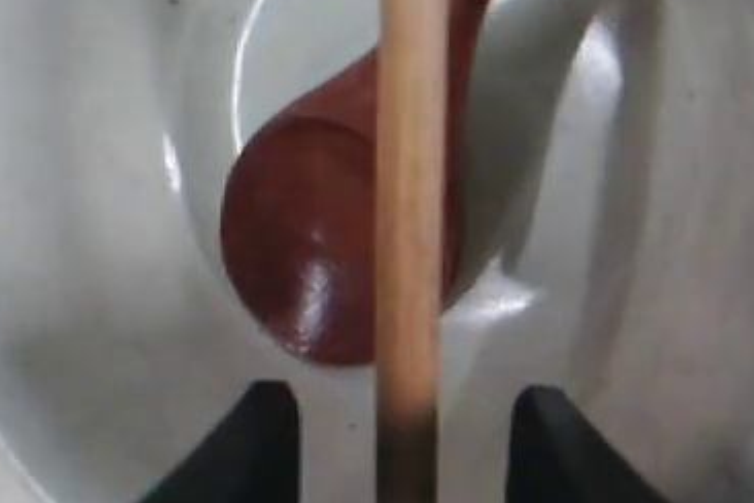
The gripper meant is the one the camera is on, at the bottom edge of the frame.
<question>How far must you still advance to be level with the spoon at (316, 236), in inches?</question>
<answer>About 1.6 in</answer>
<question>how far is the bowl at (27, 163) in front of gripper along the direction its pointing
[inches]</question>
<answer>About 1.9 in</answer>
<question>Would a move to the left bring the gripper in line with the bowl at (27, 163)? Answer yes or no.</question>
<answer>Yes</answer>
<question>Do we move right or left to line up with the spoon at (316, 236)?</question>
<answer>Left</answer>
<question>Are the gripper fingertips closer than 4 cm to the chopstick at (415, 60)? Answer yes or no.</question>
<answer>No</answer>
